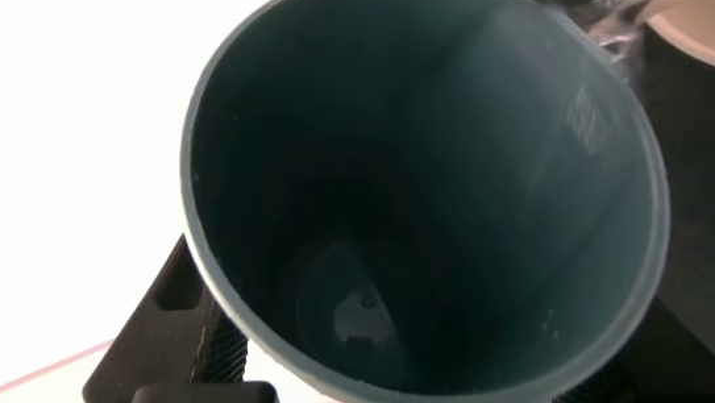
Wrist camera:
direct distance the surface at [16, 106]–the surface at [192, 318]:
11.7 inches
camera-to-surface at [553, 165] distance:
3.5 inches
farther object (the surface at [644, 145] | the surface at [21, 166]):
the surface at [21, 166]
the surface at [192, 318] distance to camera:
3.0 inches
dist the surface at [21, 166] to the surface at [553, 165]:
13.3 inches
the surface at [632, 169] distance from viewpoint:
2.7 inches
true distance the surface at [644, 145] to the surface at [664, 133]:
6.1 inches
nearer the camera, the surface at [664, 133] or the surface at [16, 106]:
the surface at [664, 133]
